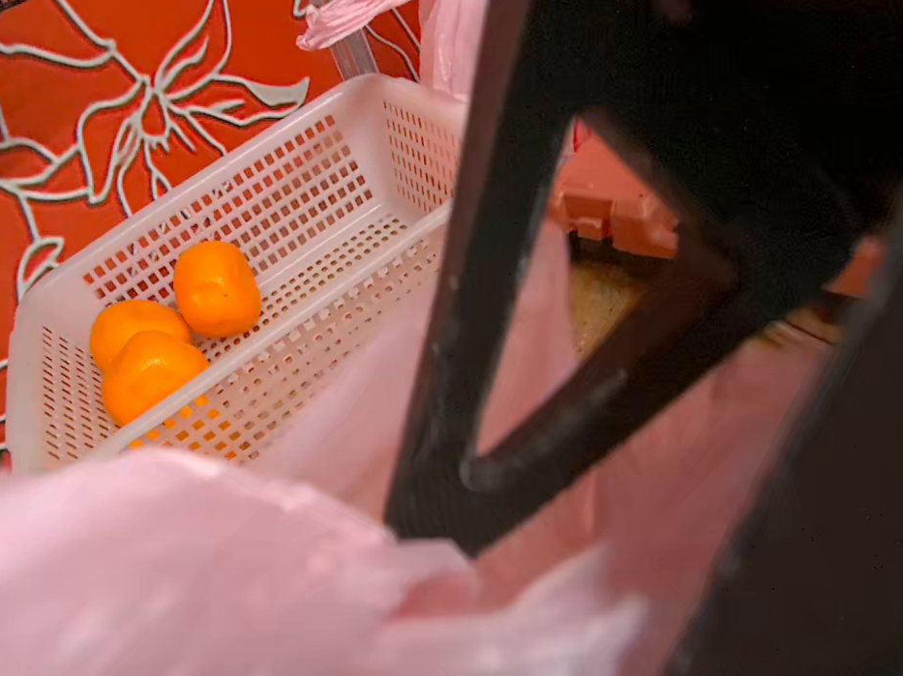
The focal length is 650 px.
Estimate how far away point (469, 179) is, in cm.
8.7
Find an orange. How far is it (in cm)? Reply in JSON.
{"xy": [215, 285], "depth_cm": 50.5}
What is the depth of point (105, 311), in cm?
51.4
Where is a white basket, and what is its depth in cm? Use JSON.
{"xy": [331, 196], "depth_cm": 59.5}
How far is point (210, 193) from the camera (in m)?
0.55
